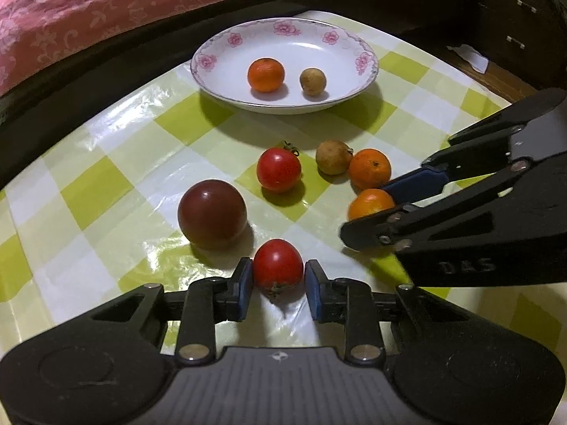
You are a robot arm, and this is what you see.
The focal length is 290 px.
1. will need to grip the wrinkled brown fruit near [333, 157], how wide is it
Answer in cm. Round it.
Close to 3 cm.
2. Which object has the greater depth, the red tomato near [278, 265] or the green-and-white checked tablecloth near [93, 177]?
The green-and-white checked tablecloth, by depth.
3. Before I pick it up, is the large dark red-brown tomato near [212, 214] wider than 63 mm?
no
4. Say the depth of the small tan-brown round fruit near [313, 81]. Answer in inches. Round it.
10 in, roughly.
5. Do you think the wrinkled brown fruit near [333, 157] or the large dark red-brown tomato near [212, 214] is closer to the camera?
It looks like the large dark red-brown tomato is nearer.
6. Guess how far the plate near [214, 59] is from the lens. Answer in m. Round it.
The camera is 0.29 m from the plate near [214, 59].
